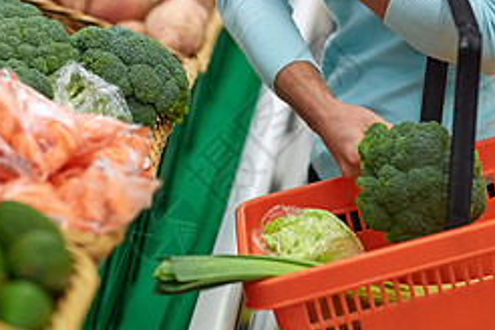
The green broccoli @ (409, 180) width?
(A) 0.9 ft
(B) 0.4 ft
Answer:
B
